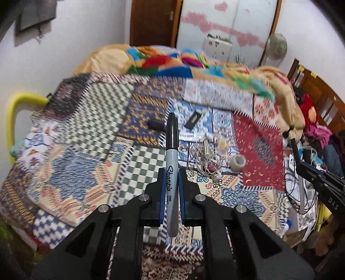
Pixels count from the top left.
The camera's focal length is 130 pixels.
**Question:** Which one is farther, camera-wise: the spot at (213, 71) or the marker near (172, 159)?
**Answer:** The spot at (213, 71) sits farther back.

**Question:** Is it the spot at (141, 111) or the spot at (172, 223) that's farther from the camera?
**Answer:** That's the spot at (141, 111).

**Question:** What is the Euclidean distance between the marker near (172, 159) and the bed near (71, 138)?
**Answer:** Estimated: 318 millimetres.

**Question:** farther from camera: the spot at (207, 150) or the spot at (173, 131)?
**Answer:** The spot at (207, 150) lies farther out.

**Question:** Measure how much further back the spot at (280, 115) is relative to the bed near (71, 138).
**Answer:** My estimate is 216 millimetres.

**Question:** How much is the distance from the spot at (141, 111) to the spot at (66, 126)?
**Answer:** Roughly 250 millimetres.

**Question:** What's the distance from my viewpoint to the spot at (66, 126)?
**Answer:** Roughly 310 millimetres.

